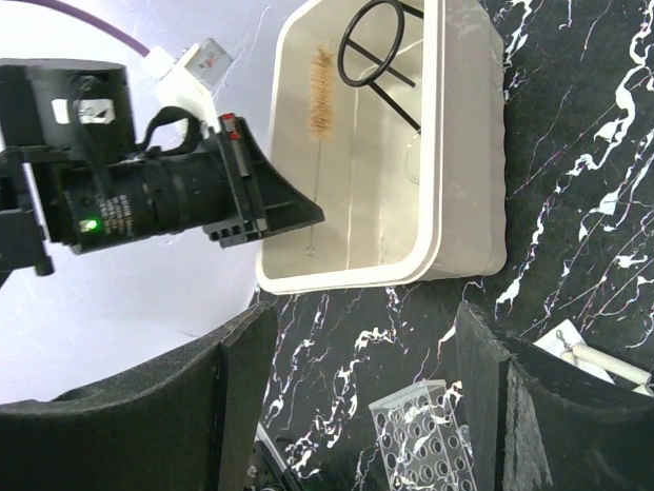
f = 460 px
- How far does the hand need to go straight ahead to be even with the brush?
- approximately 15.5 inches
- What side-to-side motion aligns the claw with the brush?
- 2.3 inches to the left
